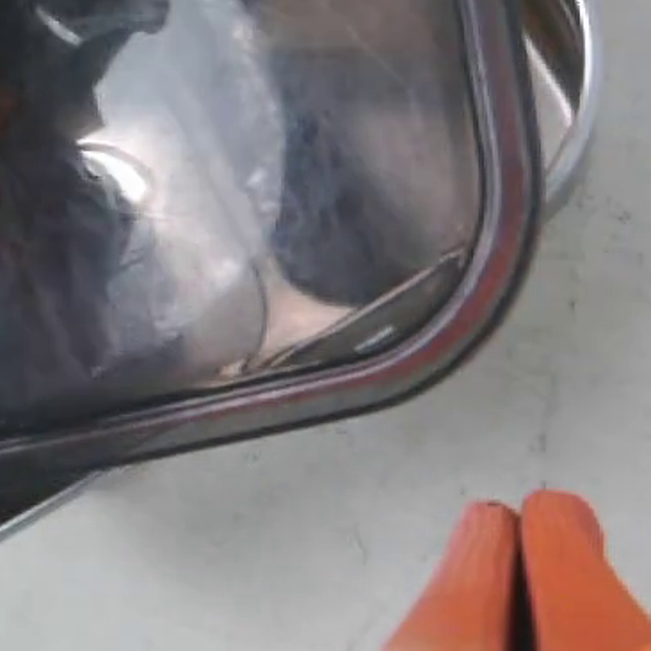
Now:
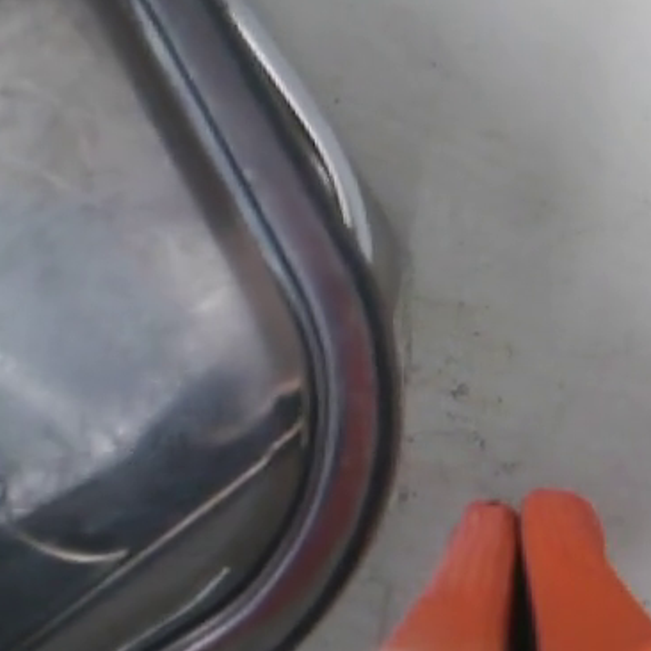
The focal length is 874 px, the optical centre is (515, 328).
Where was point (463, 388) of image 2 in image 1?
[629, 206]
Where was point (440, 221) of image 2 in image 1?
[617, 64]
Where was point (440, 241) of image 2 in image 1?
[616, 81]
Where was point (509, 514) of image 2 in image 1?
on the gripper
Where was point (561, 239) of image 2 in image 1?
out of view
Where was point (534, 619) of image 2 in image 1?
on the gripper
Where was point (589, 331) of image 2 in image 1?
out of view
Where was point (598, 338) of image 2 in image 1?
out of view
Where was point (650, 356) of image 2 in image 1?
out of view
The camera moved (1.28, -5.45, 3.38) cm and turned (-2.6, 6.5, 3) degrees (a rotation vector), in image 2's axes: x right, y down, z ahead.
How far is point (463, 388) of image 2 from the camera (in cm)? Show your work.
Match in image 1: (629, 206)
Lens distortion: small
With the camera's turn undone = (629, 206) rotated by (2.6, -6.5, -3) degrees = (522, 163)
Shift in y = 163 - 388 = -225 px
Pixels from centre = 163 - 328 = -165 px
Depth = (focal length × move down - pixels from centre × move ahead) / shift = (874 × (-5.45) - (-165) × 3.38) / (-225) = (-4763.3 - (-557.7)) / (-225) = -4205.6 / (-225) = 18.7 cm
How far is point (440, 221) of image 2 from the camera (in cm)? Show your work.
Match in image 1: (617, 64)
Lens distortion: small
With the camera's turn undone = (617, 64) rotated by (2.6, -6.5, -3) degrees = (503, 19)
Shift in y = 19 - 221 = -202 px
Pixels from centre = 19 - 328 = -309 px
Depth = (focal length × move down - pixels from centre × move ahead) / shift = (874 × (-5.45) - (-309) × 3.38) / (-202) = (-4763.3 - (-1044.42)) / (-202) = -3718.88 / (-202) = 18.4 cm
